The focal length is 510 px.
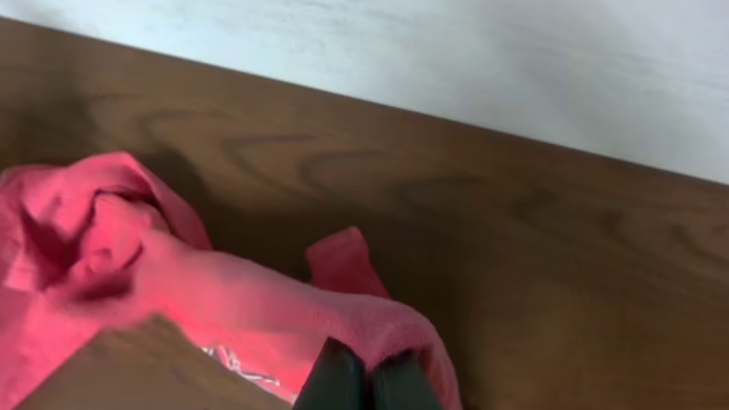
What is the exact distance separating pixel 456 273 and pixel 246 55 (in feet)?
1.138

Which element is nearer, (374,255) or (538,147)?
(374,255)

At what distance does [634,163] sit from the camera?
1.888 feet

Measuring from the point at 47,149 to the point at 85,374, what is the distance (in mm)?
265

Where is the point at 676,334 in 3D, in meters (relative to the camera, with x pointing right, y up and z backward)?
(0.304, -0.125, -0.500)

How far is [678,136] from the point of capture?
517 mm

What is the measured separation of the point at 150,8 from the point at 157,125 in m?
0.134

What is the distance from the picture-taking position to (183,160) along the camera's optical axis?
574 mm

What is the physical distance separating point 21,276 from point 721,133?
69.7 centimetres

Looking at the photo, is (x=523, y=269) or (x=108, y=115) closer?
(x=523, y=269)

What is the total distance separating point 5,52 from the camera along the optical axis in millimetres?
638

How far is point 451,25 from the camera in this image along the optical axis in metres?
0.466

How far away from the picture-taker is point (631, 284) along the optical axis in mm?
520

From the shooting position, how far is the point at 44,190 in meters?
0.499

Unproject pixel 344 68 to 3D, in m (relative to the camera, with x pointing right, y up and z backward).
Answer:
(-0.022, 0.154, -0.564)

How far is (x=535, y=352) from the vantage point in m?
0.492

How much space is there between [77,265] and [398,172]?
33.6 centimetres

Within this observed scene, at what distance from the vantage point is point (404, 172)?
569 millimetres

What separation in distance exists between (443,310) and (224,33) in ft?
1.269

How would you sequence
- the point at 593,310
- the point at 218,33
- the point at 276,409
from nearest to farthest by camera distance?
the point at 276,409, the point at 593,310, the point at 218,33

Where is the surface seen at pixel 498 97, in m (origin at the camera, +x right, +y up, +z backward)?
(0.143, 0.115, -0.537)

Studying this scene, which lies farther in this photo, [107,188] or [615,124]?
[615,124]

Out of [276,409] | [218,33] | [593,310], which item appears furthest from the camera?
[218,33]
